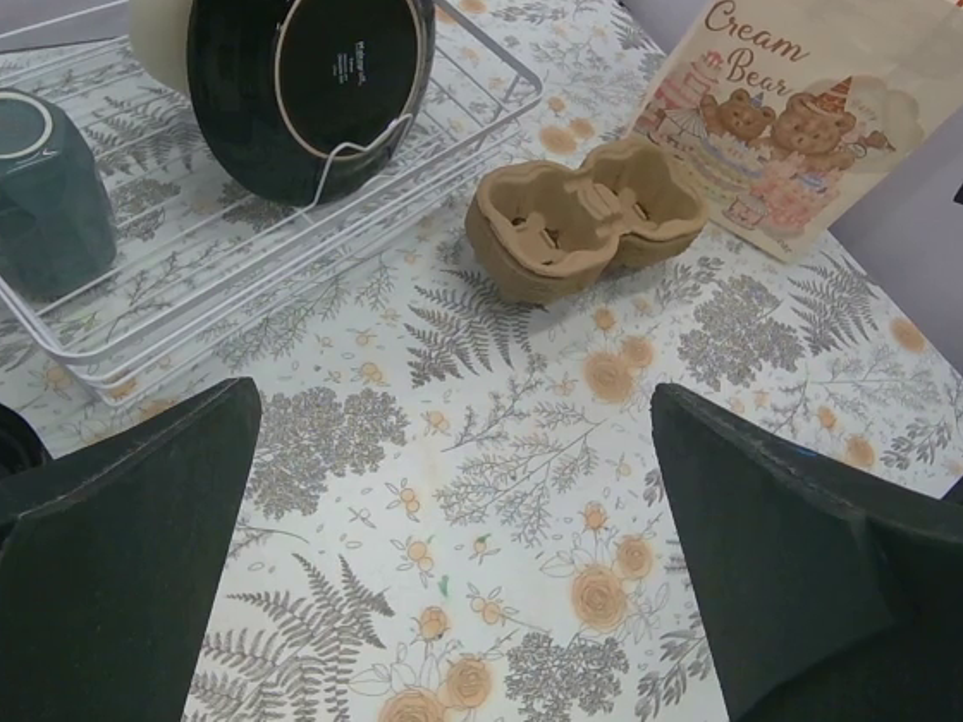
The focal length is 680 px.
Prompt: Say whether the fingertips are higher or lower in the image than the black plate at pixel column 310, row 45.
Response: Lower

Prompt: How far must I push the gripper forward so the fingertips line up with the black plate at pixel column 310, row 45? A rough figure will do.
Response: 33cm

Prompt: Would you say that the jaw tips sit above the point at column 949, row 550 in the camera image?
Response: Yes

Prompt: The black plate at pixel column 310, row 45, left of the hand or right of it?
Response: Left

